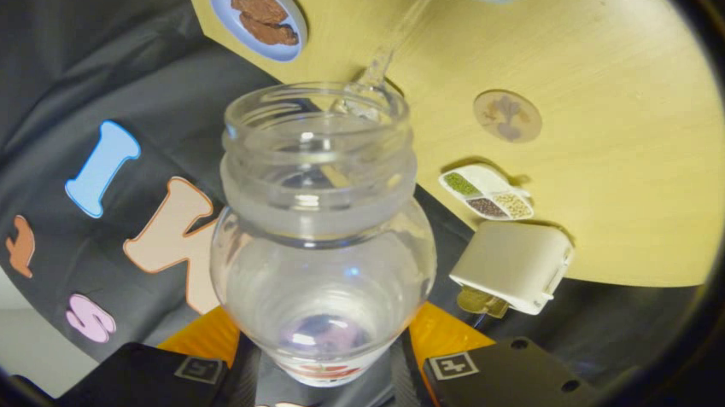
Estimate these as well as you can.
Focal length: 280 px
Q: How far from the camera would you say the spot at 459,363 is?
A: Approximately 71 millimeters.
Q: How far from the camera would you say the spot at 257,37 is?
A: Approximately 371 millimeters.
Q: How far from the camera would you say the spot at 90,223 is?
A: Approximately 508 millimeters.
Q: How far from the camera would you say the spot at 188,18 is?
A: Approximately 500 millimeters.
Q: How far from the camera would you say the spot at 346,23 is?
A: Approximately 277 millimeters.
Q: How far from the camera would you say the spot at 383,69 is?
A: Approximately 335 millimeters.
